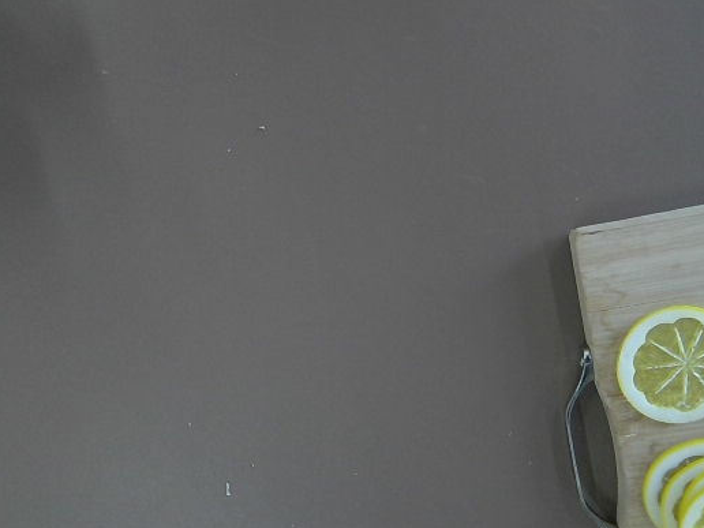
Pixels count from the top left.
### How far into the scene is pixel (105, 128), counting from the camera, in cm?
Maybe 34.9 cm.

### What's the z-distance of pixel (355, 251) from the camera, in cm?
Around 33.8 cm.

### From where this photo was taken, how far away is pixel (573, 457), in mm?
Depth: 330 mm.

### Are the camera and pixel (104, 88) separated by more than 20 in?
No

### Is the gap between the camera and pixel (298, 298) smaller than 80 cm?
Yes

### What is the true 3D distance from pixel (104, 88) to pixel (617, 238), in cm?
It's about 27.6 cm.

